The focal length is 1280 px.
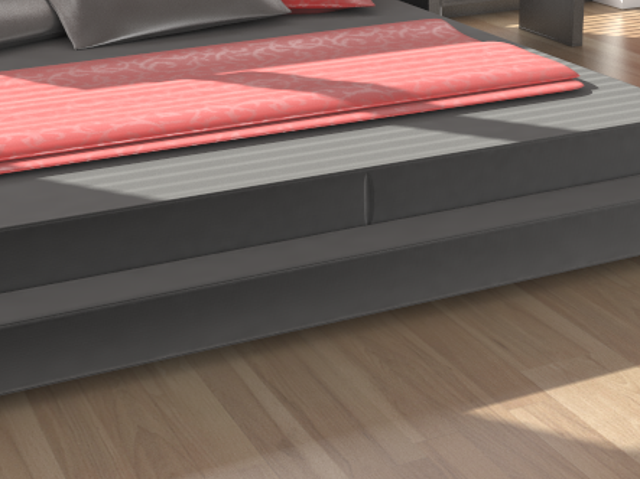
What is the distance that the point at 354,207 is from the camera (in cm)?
269

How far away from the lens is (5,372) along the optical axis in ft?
7.65

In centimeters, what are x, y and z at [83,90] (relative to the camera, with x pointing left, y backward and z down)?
(59, -324, -38)

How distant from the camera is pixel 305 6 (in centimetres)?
416

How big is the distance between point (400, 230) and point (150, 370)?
23.1 inches

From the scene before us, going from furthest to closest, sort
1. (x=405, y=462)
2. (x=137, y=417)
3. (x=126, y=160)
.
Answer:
(x=126, y=160)
(x=137, y=417)
(x=405, y=462)

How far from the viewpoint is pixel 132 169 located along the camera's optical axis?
8.92 ft

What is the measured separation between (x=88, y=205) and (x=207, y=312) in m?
0.32

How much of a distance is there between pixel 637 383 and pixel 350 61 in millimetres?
1318

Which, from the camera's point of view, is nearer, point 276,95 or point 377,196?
point 377,196

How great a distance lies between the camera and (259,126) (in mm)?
2923

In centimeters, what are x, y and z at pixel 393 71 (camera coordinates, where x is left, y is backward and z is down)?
(-19, -326, -43)

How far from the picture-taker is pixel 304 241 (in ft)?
8.65

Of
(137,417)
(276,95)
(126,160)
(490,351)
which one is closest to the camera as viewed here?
(137,417)

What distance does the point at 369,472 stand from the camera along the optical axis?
7.08 ft

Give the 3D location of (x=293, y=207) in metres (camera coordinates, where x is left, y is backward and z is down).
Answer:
(0.05, -2.64, -0.07)

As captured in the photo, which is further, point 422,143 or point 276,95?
point 276,95

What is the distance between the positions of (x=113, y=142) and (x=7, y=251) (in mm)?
463

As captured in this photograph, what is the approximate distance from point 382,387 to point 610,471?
487mm

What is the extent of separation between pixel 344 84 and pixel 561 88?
546 mm

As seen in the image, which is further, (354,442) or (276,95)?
(276,95)

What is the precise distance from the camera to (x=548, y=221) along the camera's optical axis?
2729mm

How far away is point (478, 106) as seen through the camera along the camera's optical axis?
10.2 ft
